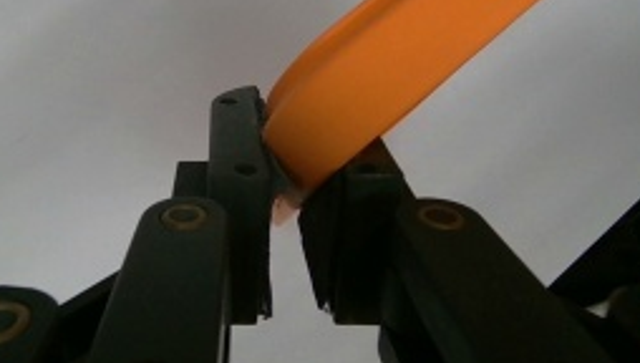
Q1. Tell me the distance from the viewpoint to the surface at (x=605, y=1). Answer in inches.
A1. 11.3 inches.

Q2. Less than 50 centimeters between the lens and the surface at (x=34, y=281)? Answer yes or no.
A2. Yes.

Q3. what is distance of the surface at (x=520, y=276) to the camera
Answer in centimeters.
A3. 6.8 centimeters.

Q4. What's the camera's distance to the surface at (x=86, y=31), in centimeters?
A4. 20.3 centimeters.

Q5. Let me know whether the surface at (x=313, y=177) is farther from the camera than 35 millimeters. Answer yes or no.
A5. Yes.

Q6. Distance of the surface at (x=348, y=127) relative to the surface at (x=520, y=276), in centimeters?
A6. 3.1 centimeters.

